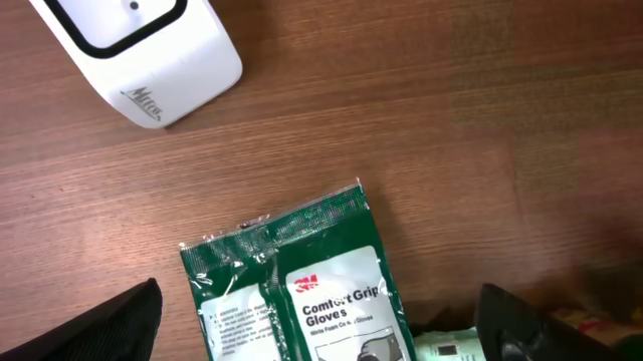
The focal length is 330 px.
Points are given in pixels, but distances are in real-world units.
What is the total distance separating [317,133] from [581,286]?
0.218m

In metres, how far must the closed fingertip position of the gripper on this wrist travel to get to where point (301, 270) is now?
0.116

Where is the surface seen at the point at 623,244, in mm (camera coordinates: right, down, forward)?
(219, 46, 232)

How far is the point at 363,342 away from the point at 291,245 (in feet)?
0.238

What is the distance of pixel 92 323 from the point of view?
6.8 centimetres

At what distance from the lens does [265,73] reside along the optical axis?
260 mm

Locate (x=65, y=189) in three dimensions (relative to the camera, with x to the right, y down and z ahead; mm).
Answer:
(-194, 7, 248)

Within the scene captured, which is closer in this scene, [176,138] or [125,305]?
[125,305]

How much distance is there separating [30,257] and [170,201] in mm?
111

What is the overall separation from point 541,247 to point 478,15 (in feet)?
0.616

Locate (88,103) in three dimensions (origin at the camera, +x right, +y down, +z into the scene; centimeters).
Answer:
(-18.4, -6.1, 25.9)

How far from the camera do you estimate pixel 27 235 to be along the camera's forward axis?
0.243 m

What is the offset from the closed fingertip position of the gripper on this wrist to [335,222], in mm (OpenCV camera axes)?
(11, -8, 115)

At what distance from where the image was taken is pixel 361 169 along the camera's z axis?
24.5 cm

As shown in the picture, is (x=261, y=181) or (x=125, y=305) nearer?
(x=125, y=305)

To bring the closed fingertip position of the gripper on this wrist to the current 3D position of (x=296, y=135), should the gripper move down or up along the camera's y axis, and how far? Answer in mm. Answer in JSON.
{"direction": "up", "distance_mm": 69}

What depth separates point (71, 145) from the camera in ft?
0.833

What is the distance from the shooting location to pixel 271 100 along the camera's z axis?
256 millimetres

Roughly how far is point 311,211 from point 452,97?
0.143 metres

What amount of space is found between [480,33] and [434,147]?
10.4 centimetres

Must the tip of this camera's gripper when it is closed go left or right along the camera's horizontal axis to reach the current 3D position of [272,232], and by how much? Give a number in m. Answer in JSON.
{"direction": "left", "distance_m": 0.030}

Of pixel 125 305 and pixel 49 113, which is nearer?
pixel 125 305

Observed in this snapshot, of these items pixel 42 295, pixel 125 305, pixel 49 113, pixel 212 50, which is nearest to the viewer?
pixel 125 305

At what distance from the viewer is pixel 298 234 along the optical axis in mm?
214

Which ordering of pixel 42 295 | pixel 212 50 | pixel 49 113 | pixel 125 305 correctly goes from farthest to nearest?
pixel 49 113
pixel 42 295
pixel 212 50
pixel 125 305

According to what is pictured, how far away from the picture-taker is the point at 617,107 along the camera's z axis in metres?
0.248

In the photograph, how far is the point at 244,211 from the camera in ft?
0.796
